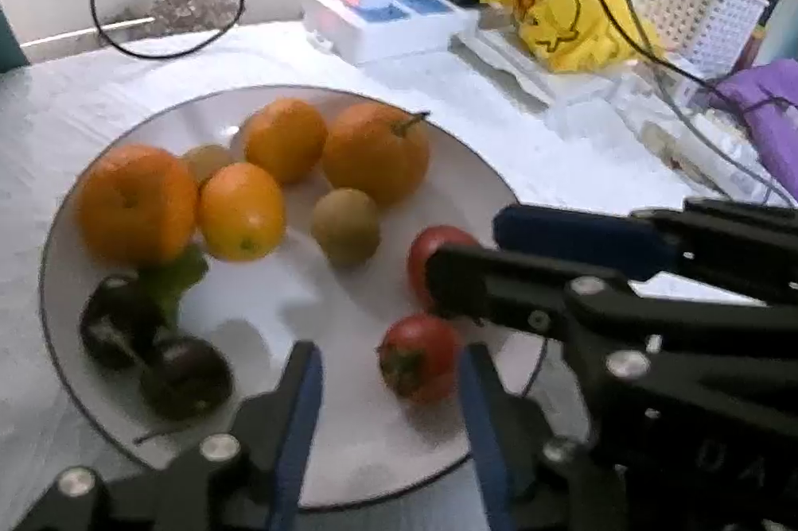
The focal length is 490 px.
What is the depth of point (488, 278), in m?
0.116
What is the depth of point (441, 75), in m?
0.301
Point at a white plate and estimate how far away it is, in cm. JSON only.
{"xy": [378, 446], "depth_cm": 13.4}
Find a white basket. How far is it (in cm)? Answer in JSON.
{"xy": [705, 19], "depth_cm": 31.5}
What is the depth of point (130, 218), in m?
0.141
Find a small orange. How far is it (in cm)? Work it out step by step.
Location: (240, 202)
Endpoints: (242, 163), (242, 261)
Apparent size = 261 - 163 = 98 px
Physical size ~ 3.4 cm
Depth = focal length * physical size / apparent size = 490 * 3.4 / 98 = 17.0 cm
